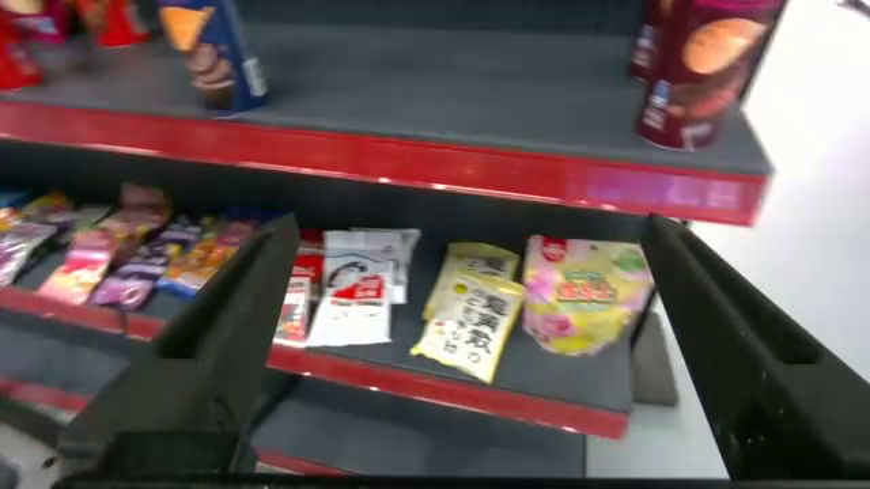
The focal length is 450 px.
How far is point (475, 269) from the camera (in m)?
0.815
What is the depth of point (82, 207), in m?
1.066
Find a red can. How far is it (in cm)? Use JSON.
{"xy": [125, 31], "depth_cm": 61.3}
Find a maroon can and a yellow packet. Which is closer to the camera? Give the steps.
Maroon can: at (717, 31), depth: about 30.1 cm
Yellow packet: at (466, 332), depth: about 73.0 cm
Compare the depths: 30.1 < 73.0
Answer: maroon can
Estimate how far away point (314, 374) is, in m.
0.765
